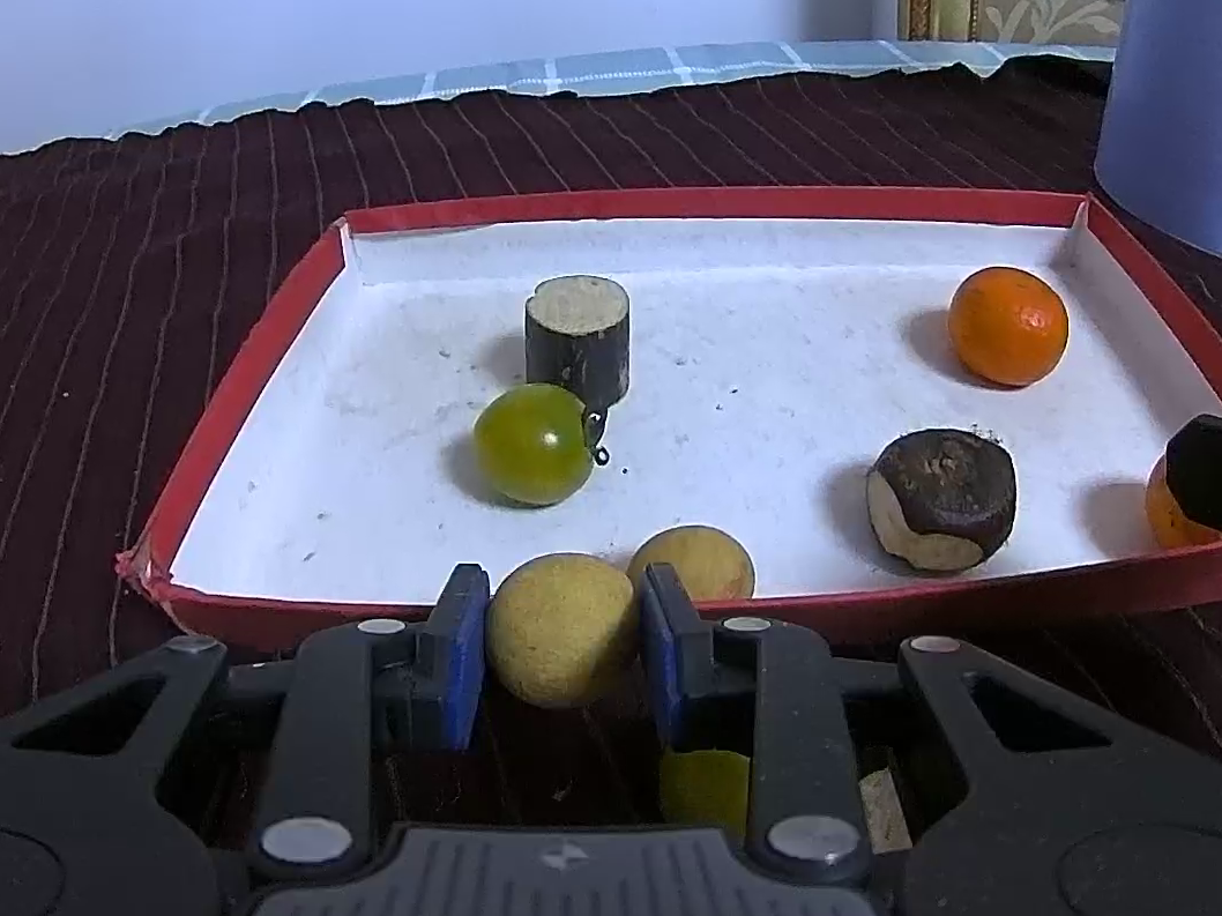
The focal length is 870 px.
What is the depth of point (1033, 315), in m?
0.25
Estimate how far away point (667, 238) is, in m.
0.33
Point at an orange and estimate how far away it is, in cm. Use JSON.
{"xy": [1010, 326], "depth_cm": 25.1}
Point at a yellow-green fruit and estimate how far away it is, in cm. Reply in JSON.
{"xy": [560, 618], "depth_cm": 13.2}
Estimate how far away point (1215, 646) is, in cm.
17.3
